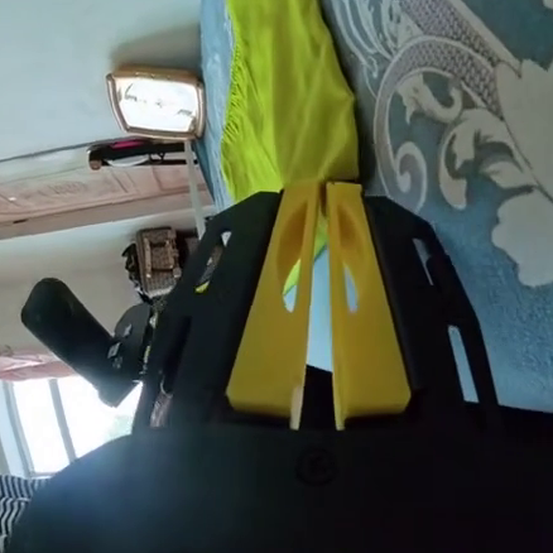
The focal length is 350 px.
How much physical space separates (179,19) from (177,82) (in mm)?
243

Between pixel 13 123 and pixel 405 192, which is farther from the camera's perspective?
pixel 13 123

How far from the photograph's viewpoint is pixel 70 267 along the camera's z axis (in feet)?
11.068

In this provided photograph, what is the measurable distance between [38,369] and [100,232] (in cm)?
180.3

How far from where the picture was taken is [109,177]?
205.6cm

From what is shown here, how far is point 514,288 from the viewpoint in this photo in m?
0.103

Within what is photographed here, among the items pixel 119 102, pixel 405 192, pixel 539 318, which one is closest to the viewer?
pixel 539 318

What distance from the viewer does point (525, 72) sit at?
0.075 m

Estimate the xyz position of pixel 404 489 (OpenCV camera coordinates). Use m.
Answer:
(0.018, 0.034, 0.048)

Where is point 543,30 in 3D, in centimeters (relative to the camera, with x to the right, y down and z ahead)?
(7.4, -6.4, 6.3)

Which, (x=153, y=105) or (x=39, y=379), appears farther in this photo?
(x=39, y=379)

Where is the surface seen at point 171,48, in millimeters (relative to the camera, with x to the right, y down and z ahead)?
(-409, -795, 1074)

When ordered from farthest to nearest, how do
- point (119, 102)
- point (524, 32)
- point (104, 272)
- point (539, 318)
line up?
point (104, 272)
point (119, 102)
point (539, 318)
point (524, 32)

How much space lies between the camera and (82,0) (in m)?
0.762

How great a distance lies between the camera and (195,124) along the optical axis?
55.42 inches

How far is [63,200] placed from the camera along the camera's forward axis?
2242 mm

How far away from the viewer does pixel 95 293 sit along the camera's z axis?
138.47 inches

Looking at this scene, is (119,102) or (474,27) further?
(119,102)

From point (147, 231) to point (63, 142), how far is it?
1.419 meters

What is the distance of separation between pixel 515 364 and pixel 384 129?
0.421ft

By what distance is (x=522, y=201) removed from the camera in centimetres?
9.1

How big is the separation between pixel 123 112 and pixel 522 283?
155.7cm

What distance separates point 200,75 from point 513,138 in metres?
1.330
